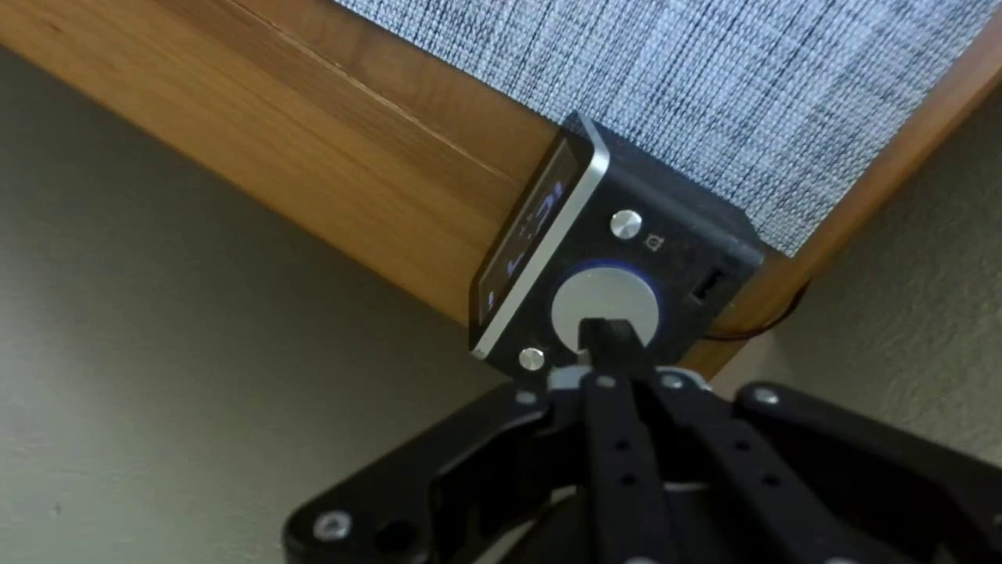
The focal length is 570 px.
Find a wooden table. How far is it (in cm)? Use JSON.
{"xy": [328, 156], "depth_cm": 27.5}
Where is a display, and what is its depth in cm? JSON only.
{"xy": [527, 234], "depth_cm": 21.9}
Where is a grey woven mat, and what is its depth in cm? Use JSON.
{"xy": [664, 70], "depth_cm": 23.2}
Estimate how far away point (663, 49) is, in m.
0.229
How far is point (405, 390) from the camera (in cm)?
35.3
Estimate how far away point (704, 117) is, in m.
0.236
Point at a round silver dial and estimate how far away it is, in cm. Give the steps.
Pixel: (603, 294)
Edges: (551, 312), (657, 301)
Span in pixels = sqrt((657 - 551)^2 + (312 - 301)^2) = 107 px
Physical span ≈ 3.7 cm
Depth = focal length * physical span / span in pixels = 570 * 3.7 / 107 = 19.7 cm
